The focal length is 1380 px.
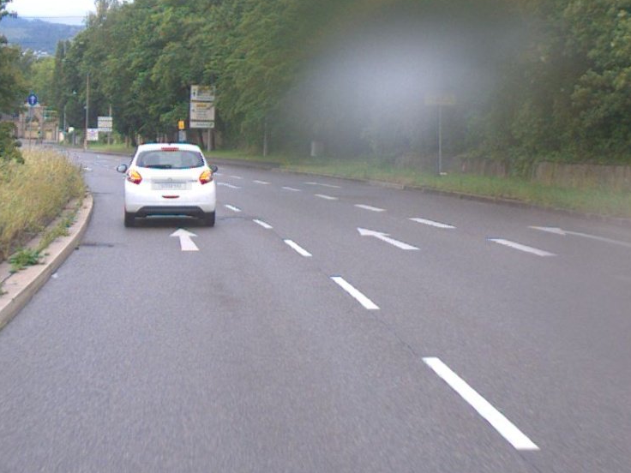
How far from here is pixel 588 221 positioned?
26.6 m

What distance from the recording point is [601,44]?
97.0 ft

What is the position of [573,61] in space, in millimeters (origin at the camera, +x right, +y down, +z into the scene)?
(6113, -3961, 32826)

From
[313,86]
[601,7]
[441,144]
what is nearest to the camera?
[601,7]

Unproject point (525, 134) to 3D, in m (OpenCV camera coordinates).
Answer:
(6.03, -2.81, 39.84)

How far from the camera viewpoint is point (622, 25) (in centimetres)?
2780

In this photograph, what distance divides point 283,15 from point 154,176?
54.0m

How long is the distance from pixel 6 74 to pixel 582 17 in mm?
13494

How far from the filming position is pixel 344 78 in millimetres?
69991

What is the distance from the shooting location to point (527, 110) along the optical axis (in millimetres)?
38407

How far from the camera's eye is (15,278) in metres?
14.1

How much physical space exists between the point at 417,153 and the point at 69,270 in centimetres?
3556

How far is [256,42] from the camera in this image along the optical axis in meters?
78.5

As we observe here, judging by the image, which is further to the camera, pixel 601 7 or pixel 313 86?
pixel 313 86

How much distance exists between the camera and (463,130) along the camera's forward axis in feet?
157

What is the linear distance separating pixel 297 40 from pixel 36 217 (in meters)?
52.3

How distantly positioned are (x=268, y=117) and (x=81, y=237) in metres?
56.3

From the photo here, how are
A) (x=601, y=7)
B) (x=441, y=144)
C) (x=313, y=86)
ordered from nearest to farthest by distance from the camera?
(x=601, y=7), (x=441, y=144), (x=313, y=86)

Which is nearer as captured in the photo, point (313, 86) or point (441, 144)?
point (441, 144)

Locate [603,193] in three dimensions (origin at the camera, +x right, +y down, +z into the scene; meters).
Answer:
(5.90, -0.85, 28.53)

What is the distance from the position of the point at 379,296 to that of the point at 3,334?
14.5 feet

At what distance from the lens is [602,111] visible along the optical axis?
96.0ft
